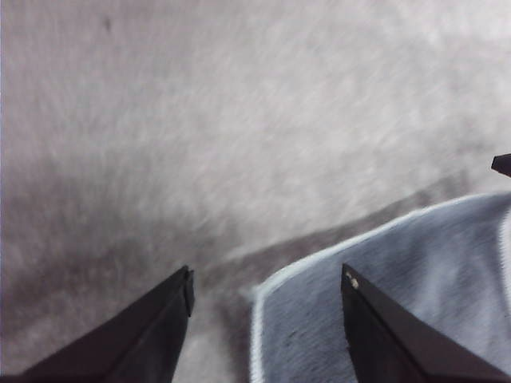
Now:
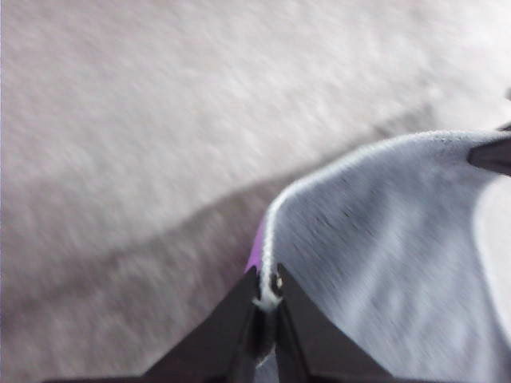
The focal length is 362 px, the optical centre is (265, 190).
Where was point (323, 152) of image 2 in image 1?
[370, 212]
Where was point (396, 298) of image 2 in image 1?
hidden
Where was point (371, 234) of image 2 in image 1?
[409, 292]
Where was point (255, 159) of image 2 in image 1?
[313, 214]
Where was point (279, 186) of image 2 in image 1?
[331, 240]
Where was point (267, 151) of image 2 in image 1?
[323, 208]
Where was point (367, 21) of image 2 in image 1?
[411, 95]
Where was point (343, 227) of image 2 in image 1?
[385, 283]
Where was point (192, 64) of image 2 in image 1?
[268, 130]
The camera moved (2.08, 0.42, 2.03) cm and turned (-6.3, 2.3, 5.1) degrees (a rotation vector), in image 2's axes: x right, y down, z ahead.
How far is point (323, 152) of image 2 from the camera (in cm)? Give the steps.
Match in image 1: (370, 212)
Lens distortion: small
Corrected for the turn = (370, 212) rotated by (6.3, -2.3, -5.1) degrees = (354, 163)
Disparity in x = 354 - 323 = 31 px
Pixels from centre = 354 - 265 = 89 px
Depth = (focal length · move right - pixels from centre · move ahead) / disparity = (362 · 2.08 - 89 · 2.03) / 31 = (752.96 - 180.67) / 31 = 572.29 / 31 = 18.5 cm
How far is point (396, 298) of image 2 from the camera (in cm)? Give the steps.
Match in image 1: hidden, so can't triangulate
Depth ≈ 21.0 cm
